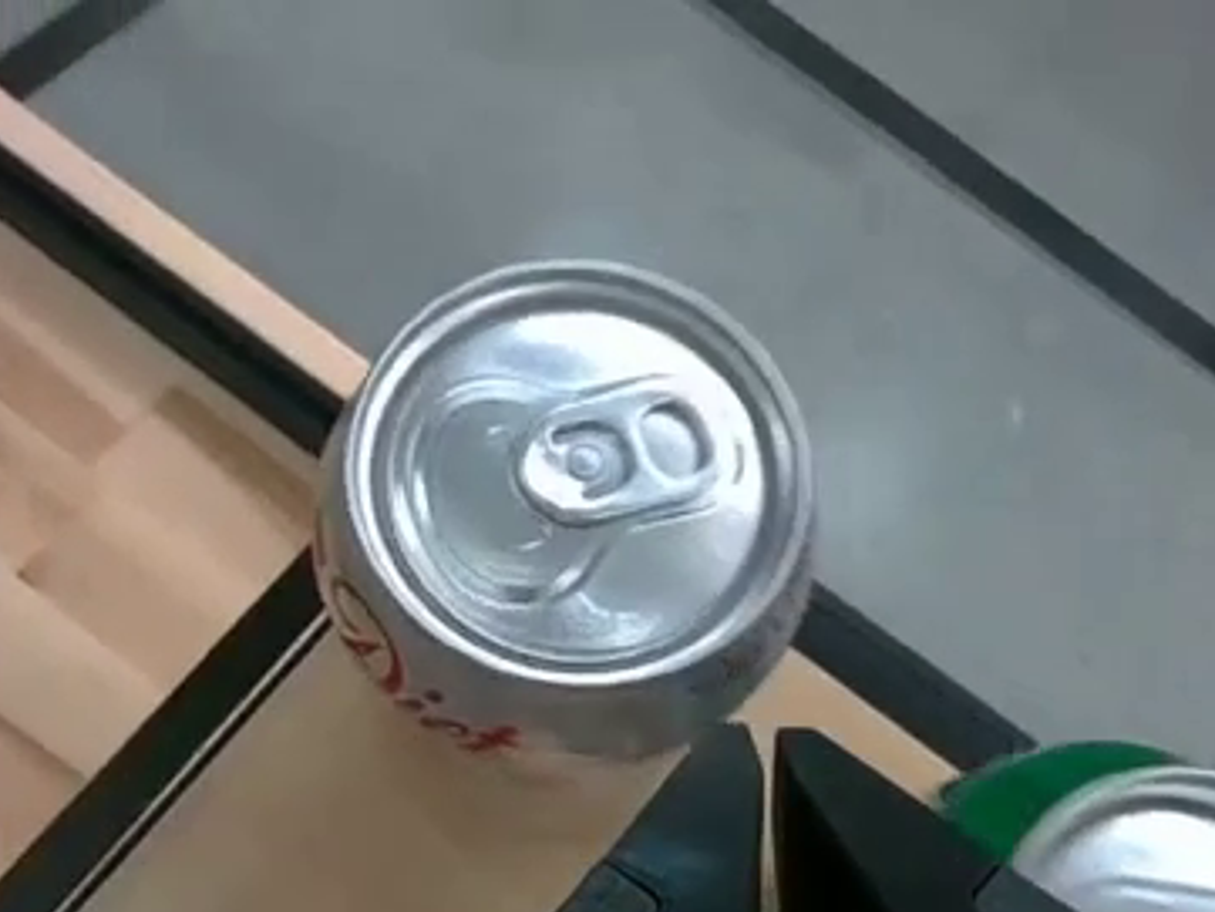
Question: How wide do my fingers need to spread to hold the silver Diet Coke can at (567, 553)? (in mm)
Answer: About 56 millimeters across.

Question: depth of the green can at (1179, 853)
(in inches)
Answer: It's roughly 4.9 inches from the lens.

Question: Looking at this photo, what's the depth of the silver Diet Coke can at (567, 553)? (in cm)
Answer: Roughly 12.3 centimeters from the viewpoint.

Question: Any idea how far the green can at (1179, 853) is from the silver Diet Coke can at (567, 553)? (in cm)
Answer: My estimate is 7.8 centimeters.

